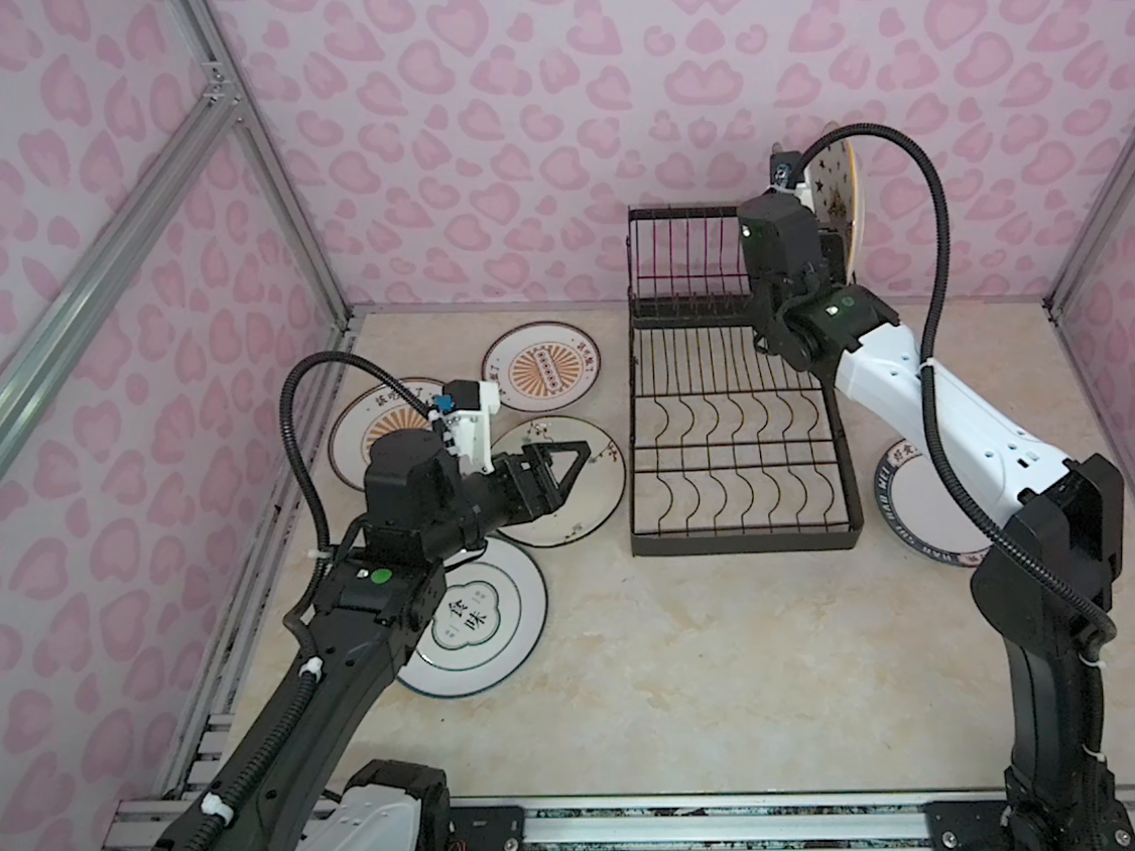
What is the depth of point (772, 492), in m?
0.99
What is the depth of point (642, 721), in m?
0.83
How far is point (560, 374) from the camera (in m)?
1.13
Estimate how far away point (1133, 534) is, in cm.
98.4
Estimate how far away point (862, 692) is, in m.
0.85
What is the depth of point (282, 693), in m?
0.50
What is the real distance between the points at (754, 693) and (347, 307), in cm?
88.2
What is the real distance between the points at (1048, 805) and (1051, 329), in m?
0.78
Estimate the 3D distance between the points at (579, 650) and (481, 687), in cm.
11.5
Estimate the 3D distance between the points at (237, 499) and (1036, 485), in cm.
95.7
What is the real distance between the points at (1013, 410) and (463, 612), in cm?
80.8
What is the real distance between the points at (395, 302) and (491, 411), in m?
0.64
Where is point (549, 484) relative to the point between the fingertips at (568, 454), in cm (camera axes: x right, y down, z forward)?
-0.6, 1.8, -8.9
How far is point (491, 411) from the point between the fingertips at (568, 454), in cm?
10.3
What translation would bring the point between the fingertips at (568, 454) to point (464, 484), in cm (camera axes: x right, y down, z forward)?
-8.3, 1.7, -9.7
